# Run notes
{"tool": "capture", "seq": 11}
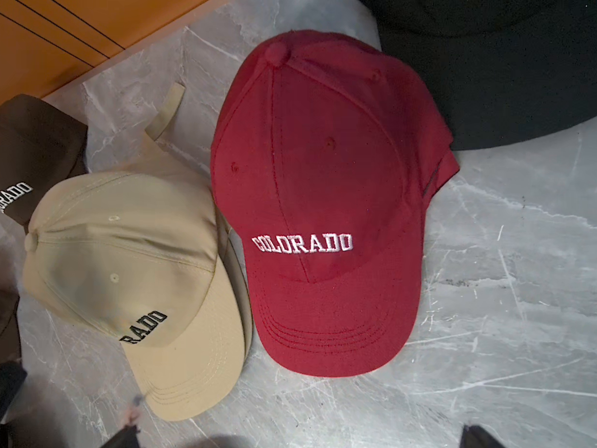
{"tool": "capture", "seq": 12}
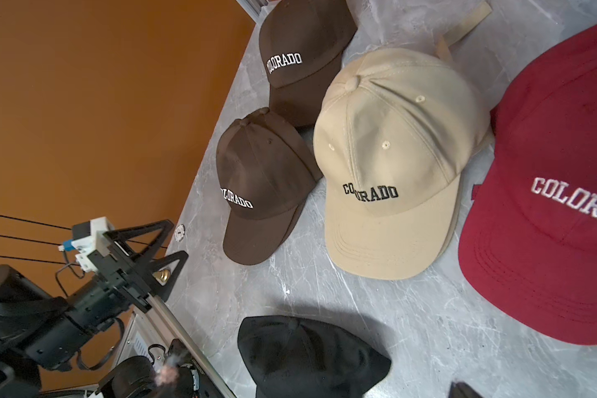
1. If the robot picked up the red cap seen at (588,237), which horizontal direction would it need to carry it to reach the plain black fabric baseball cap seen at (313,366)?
left
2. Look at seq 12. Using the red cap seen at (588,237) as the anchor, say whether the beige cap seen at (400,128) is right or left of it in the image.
left
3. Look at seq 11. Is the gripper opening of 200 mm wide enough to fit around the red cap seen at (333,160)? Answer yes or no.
yes
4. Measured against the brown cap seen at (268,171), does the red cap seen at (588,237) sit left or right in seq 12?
right
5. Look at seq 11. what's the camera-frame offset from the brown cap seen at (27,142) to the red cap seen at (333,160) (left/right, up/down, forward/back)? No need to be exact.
right: 383 mm / down: 88 mm / back: 228 mm
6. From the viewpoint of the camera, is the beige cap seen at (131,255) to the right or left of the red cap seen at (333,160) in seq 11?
left
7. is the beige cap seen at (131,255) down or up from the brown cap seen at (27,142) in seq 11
down
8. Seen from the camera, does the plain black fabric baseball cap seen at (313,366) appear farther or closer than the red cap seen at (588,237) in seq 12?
farther
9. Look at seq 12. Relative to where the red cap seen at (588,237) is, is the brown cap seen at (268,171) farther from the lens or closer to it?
farther
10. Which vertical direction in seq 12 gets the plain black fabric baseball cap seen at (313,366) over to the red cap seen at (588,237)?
up
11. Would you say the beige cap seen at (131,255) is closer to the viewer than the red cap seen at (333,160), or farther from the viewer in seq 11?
farther
